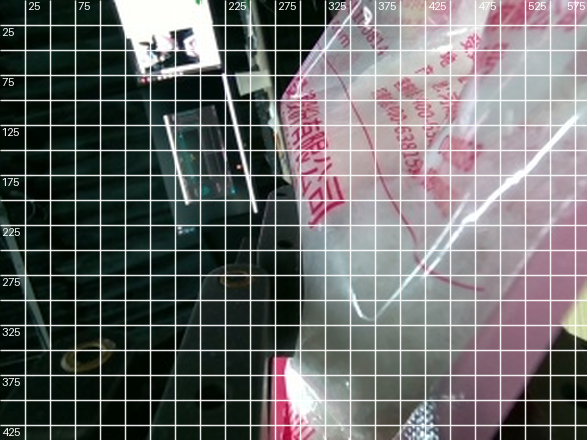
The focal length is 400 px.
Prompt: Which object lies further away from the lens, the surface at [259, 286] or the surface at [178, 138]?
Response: surface at [178, 138]

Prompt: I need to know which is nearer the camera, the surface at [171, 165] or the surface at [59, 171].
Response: surface at [171, 165]

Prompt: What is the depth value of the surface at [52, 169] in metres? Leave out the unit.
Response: 2.37

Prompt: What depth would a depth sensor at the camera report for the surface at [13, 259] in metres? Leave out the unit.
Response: 2.45

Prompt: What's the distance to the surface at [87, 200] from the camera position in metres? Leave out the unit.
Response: 2.40

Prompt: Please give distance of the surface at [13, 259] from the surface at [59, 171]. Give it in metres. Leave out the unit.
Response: 0.61

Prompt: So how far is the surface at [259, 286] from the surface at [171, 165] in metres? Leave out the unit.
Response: 1.87

